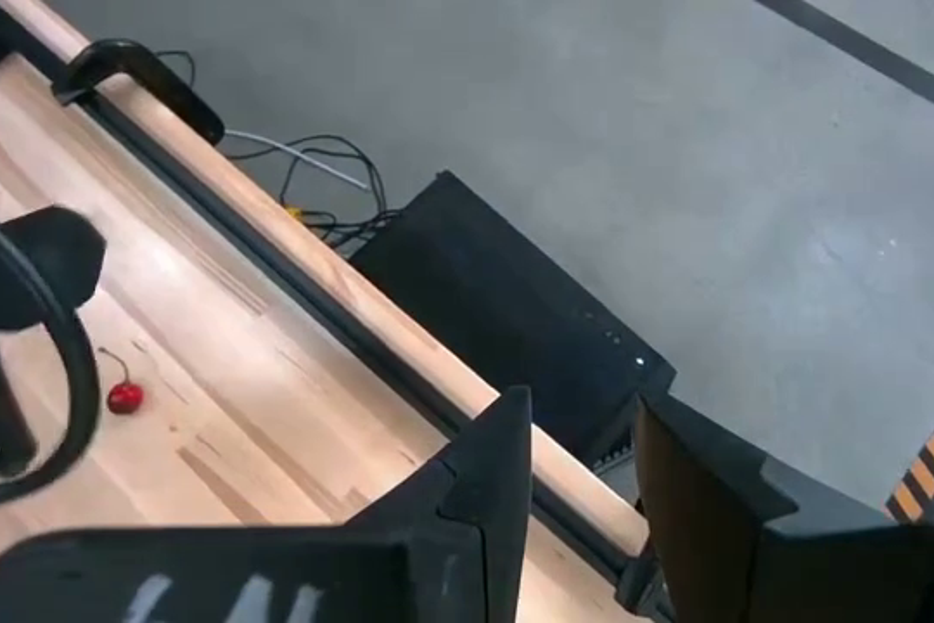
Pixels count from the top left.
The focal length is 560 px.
If the end effector travels 20 centimeters straight along where it's pointed, does it stop short of the small cherry? Return a boolean. true
How far must I translate sideways so my jaws align with the small cherry? 31.6 centimeters left
